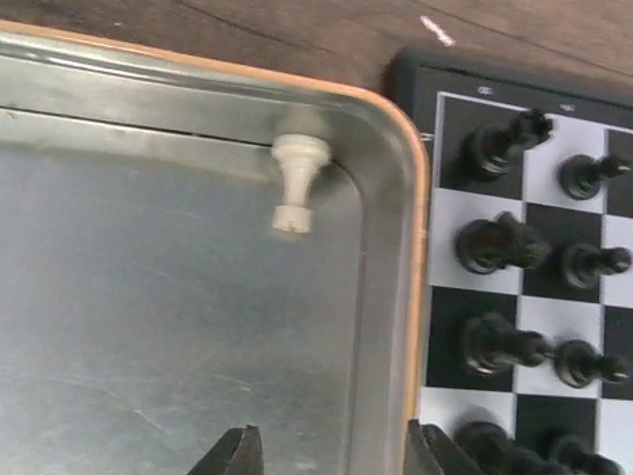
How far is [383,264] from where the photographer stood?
155 millimetres

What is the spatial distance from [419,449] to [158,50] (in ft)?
0.328

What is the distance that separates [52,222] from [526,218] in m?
0.151

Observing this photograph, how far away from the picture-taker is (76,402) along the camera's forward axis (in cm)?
15.6

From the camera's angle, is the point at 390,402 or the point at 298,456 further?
the point at 298,456

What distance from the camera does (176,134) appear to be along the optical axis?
0.171 meters

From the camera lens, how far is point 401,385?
4.78 inches

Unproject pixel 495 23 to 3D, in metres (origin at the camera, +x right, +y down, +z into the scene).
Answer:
(0.069, -0.082, 0.204)

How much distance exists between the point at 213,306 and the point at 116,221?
0.040 meters

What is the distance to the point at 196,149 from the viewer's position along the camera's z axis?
17.3cm

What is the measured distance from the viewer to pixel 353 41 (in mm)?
191

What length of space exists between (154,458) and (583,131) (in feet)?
0.586

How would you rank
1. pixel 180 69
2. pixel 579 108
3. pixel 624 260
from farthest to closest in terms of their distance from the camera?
pixel 579 108 > pixel 624 260 > pixel 180 69

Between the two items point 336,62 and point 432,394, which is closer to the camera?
point 432,394

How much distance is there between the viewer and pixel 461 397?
6.37 inches

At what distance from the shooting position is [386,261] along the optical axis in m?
0.148

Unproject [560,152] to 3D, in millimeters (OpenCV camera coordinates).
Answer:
(84, -29, 182)

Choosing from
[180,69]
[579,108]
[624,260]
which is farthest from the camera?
[579,108]

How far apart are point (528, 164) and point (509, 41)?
56mm

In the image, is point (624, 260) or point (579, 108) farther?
point (579, 108)

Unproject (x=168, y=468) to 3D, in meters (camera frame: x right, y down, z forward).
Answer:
(-0.045, 0.070, 0.157)

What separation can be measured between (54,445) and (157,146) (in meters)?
0.095

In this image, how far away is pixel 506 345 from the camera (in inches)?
5.76
